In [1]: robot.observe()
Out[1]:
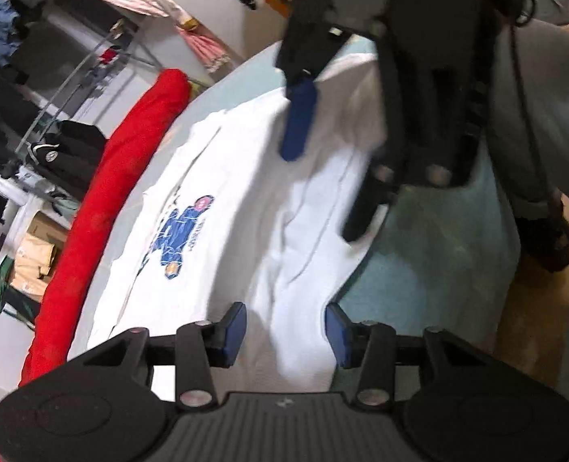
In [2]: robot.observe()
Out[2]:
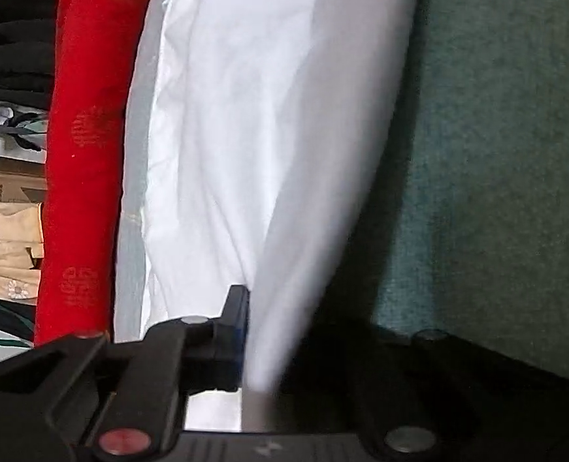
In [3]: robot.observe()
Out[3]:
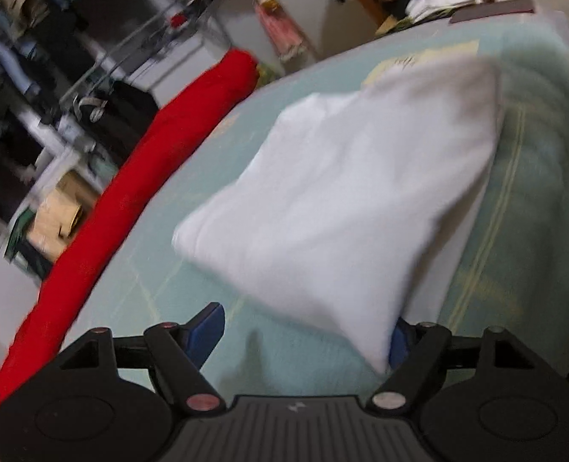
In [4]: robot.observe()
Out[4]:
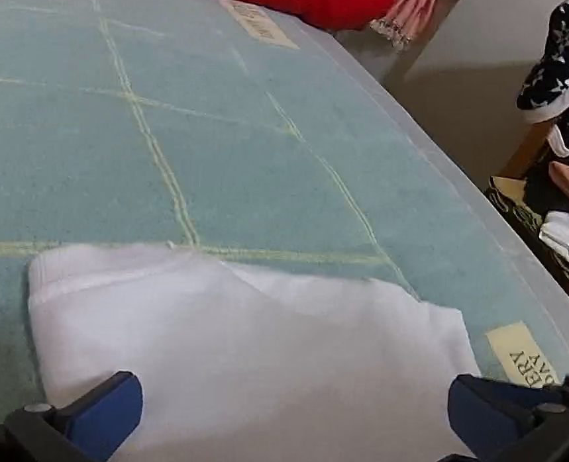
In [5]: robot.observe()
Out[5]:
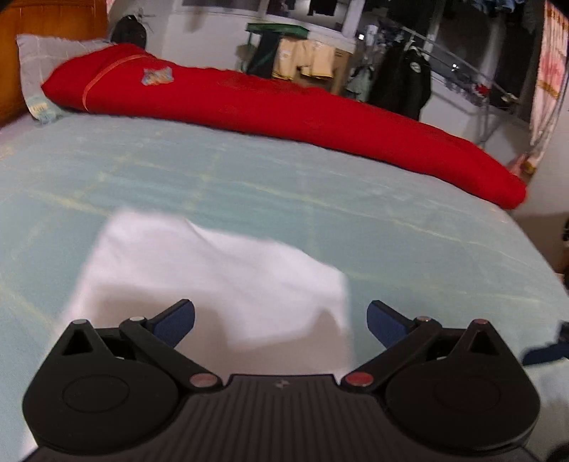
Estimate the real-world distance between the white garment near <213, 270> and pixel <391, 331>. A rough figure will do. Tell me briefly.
Just about 139 millimetres.
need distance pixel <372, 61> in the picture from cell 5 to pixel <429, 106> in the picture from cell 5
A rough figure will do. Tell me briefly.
Straight line: 905 millimetres.
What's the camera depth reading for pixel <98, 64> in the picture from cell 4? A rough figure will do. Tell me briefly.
337 millimetres or so.
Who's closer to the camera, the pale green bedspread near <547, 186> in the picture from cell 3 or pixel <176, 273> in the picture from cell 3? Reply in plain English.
Should be the pale green bedspread near <547, 186> in the picture from cell 3.
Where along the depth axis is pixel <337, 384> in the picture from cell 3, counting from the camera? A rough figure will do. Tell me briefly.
Maybe 136 millimetres.
